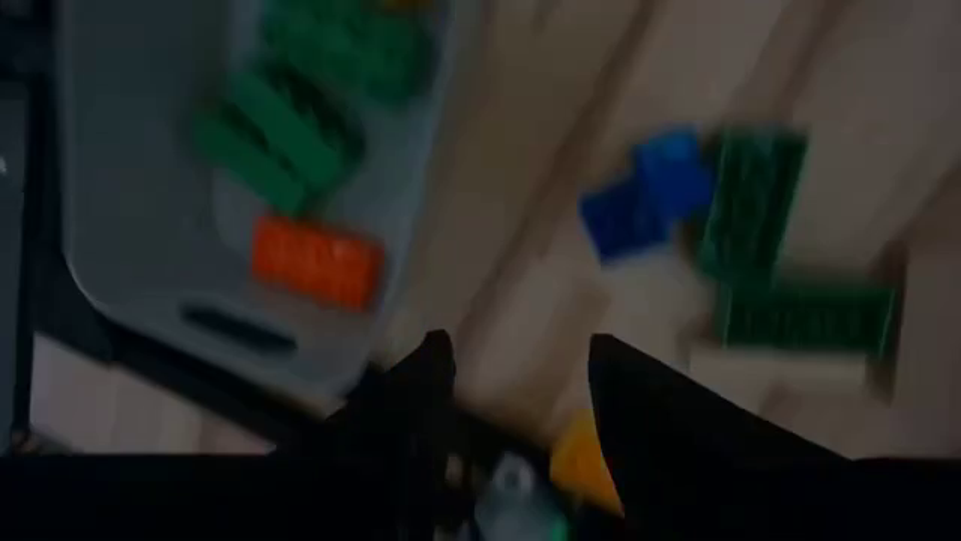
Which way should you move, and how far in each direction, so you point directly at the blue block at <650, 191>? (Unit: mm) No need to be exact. Right: 58 mm / up: 20 mm.
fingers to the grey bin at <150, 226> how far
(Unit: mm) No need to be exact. 218 mm.
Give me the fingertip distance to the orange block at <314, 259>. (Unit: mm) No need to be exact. 170 mm.
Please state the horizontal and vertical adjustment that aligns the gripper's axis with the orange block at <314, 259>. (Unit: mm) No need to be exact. Left: 97 mm / down: 21 mm.
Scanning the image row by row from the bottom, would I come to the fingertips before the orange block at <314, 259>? Yes.
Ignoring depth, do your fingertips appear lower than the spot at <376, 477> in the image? No.
